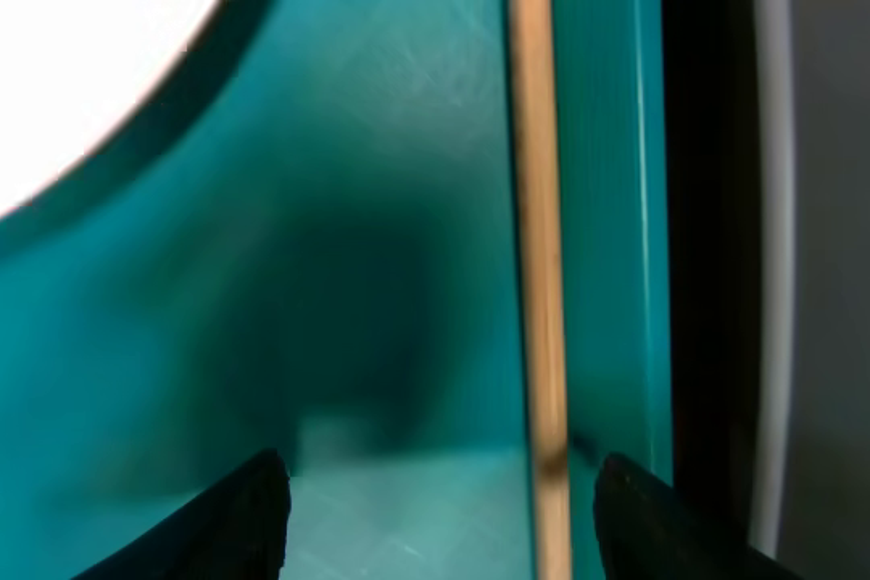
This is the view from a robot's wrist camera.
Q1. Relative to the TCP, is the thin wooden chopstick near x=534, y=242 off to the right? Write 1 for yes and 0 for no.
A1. 1

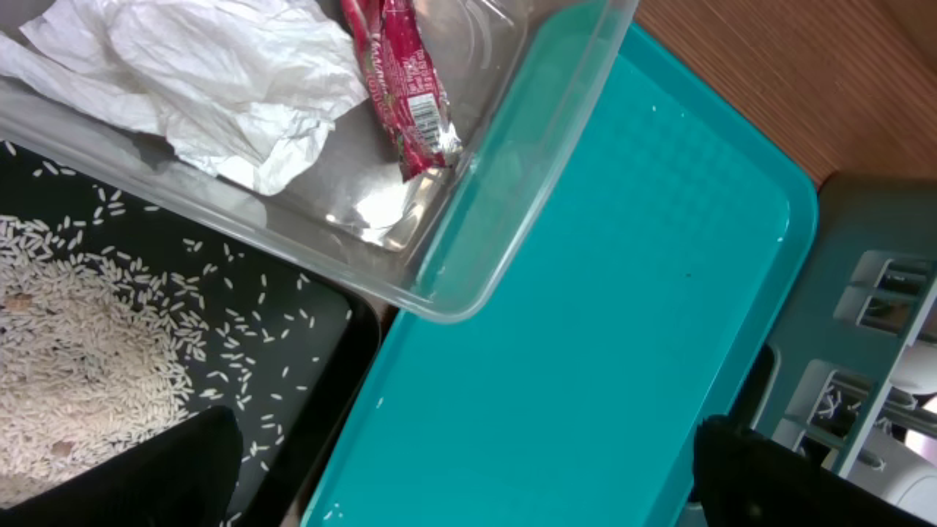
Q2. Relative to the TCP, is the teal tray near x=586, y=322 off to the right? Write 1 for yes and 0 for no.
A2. 1

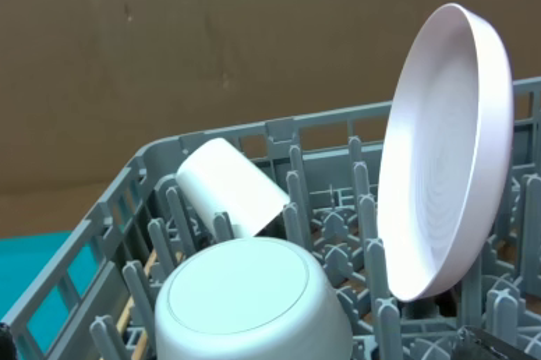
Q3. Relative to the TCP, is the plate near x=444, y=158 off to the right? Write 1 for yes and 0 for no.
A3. 1

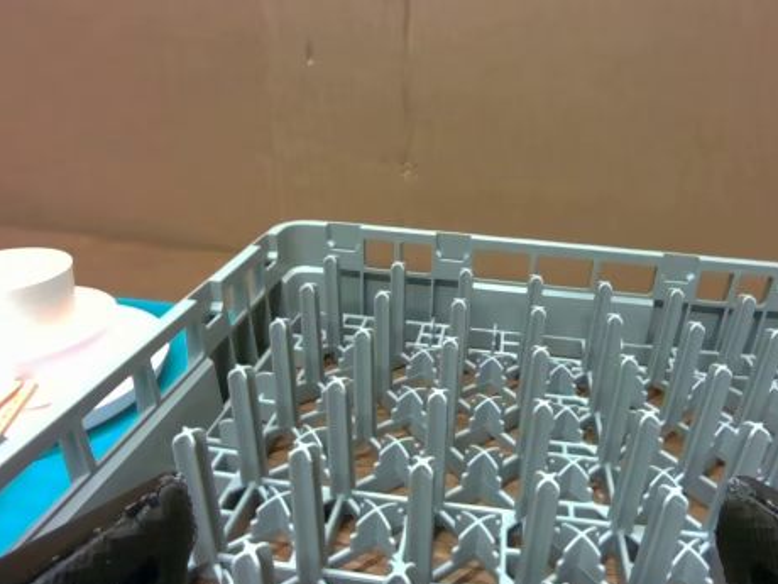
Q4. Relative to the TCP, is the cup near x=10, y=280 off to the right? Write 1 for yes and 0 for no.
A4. 0

